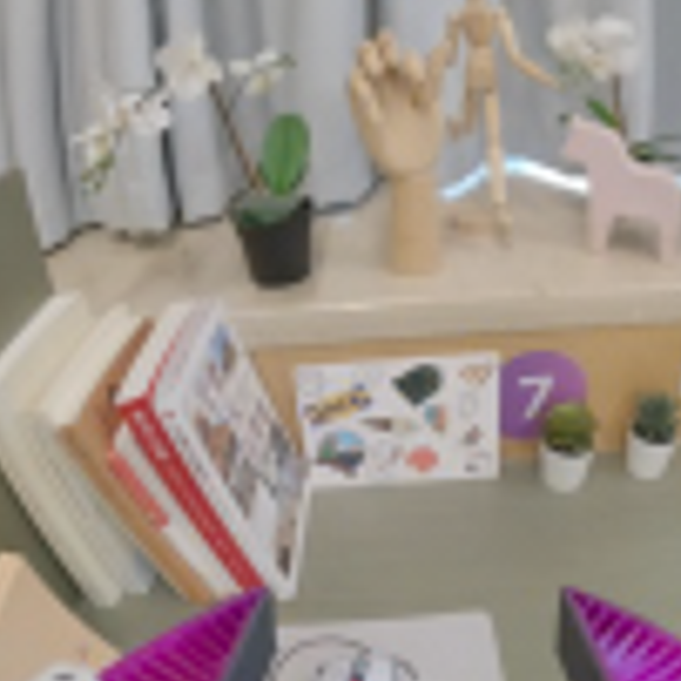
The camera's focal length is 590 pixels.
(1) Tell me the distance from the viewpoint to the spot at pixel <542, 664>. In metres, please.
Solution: 0.424 m
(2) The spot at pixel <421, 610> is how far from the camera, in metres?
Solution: 0.496 m
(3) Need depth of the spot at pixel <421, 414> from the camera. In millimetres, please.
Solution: 614 mm
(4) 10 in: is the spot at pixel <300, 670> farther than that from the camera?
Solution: Yes
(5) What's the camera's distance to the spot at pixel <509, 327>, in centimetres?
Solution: 57.1 cm
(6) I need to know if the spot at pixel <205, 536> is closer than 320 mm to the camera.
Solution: No
